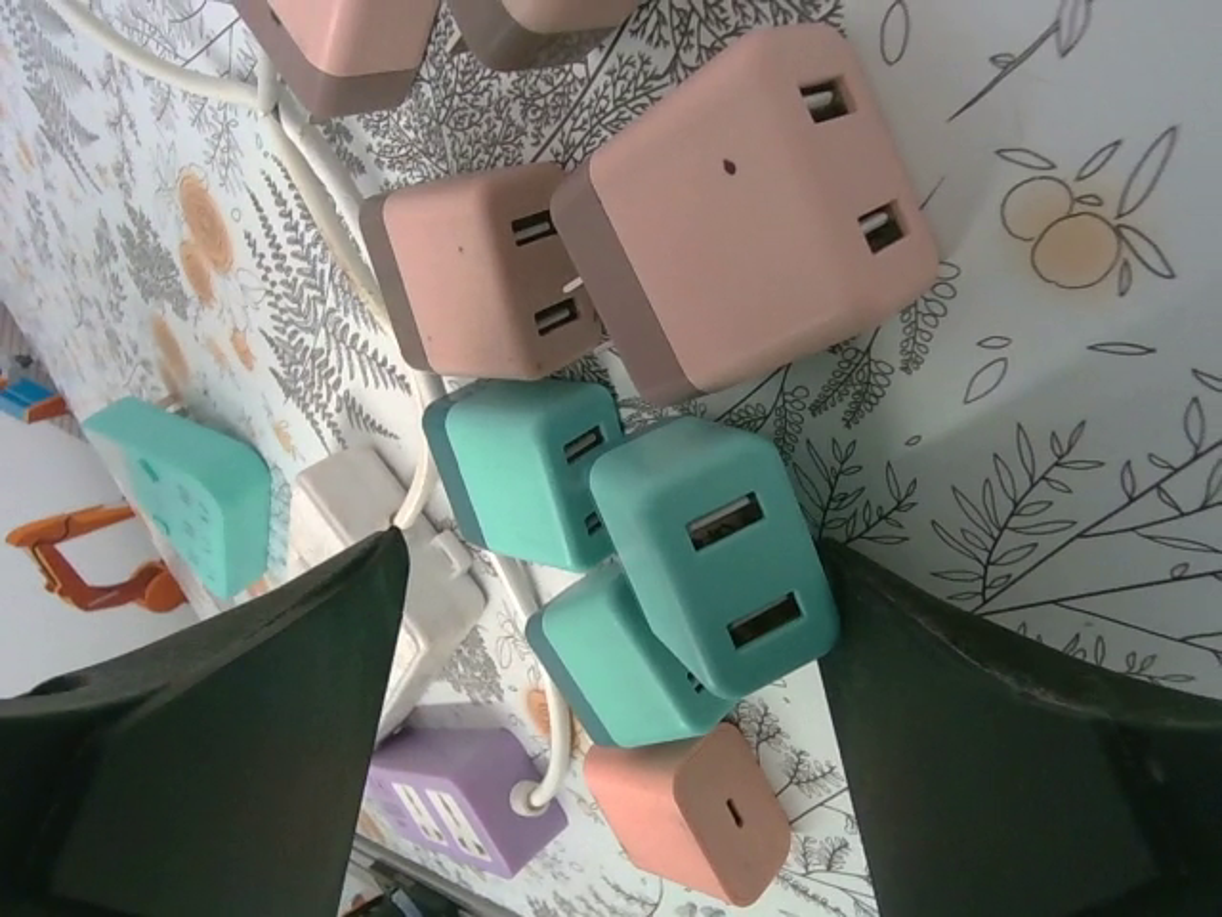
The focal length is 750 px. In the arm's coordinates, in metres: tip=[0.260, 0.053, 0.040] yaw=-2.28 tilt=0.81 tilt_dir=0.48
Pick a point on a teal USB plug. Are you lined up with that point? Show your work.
Teal USB plug: pixel (694, 497)
Going straight down, the gripper lands at: (698, 489)
Gap right in the picture ≈ 0.023 m
Gap up in the picture ≈ 0.027 m
Picture right, in the arm's axes = (cos(yaw), sin(yaw)) = (cos(-2.28), sin(-2.28)) = (-0.651, -0.759)
Picture up, in the arm's axes = (-sin(yaw), cos(yaw)) = (0.759, -0.651)
Move = gap right · picture right + gap up · picture up = 0.023 · (-0.651, -0.759) + 0.027 · (0.759, -0.651) = (0.006, -0.035) m
Goal = tip + move = (0.260, 0.053) + (0.006, -0.035) = (0.266, 0.018) m
Length of the move = √(0.006² + (-0.035)²) = 0.036 m
Lined up (within 0.02 m)? 0.036 ≥ 0.02, so no
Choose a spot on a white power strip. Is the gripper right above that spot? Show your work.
White power strip: pixel (346, 497)
Going straight down, the gripper lands at: (698, 489)
Gap right in the picture ≈ -0.130 m
Gap up in the picture ≈ -0.057 m
Picture right, in the arm's axes = (cos(yaw), sin(yaw)) = (cos(-2.28), sin(-2.28)) = (-0.651, -0.759)
Picture up, in the arm's axes = (-sin(yaw), cos(yaw)) = (0.759, -0.651)
Move = gap right · picture right + gap up · picture up = -0.130 · (-0.651, -0.759) + (-0.057) · (0.759, -0.651) = (0.041, 0.136) m
Goal = tip + move = (0.260, 0.053) + (0.041, 0.136) = (0.301, 0.189) m
Length of the move = √(0.041² + 0.136²) = 0.142 m
Lined up (within 0.02 m)? 0.142 ≥ 0.02, so no
